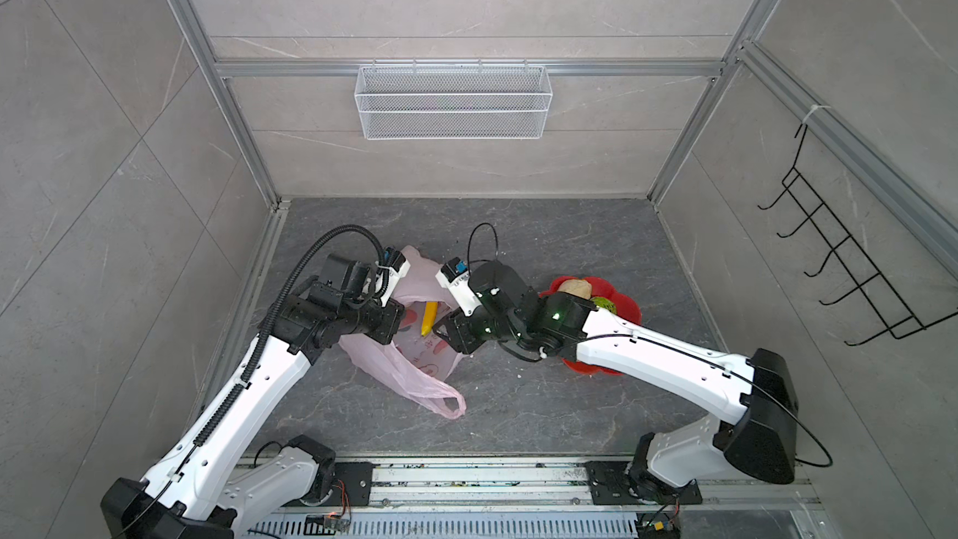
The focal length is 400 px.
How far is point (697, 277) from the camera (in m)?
1.109
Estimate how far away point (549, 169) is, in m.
1.188
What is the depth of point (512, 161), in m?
1.165
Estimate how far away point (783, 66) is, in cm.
80.9
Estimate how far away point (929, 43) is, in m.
0.570
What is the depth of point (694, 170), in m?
1.089
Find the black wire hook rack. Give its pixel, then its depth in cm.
(901, 321), 59.4 cm
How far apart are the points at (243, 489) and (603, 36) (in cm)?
103.5
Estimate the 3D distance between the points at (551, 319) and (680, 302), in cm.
66.3
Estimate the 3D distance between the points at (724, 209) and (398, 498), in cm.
97.1
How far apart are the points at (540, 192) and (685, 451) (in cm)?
83.3
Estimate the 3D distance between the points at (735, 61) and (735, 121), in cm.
13.4
